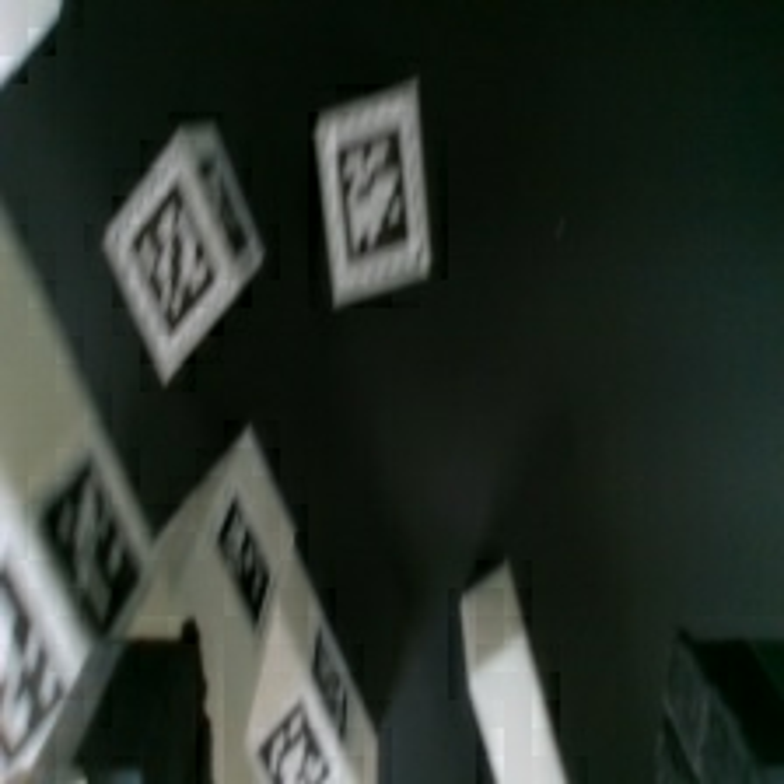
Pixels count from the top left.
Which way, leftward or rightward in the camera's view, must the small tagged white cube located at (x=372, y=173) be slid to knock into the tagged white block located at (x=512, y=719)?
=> rightward
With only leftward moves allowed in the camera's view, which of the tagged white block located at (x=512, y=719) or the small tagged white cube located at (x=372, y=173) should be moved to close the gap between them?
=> the tagged white block
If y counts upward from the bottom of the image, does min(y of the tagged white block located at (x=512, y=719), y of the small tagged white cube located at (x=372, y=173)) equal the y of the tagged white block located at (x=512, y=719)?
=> yes
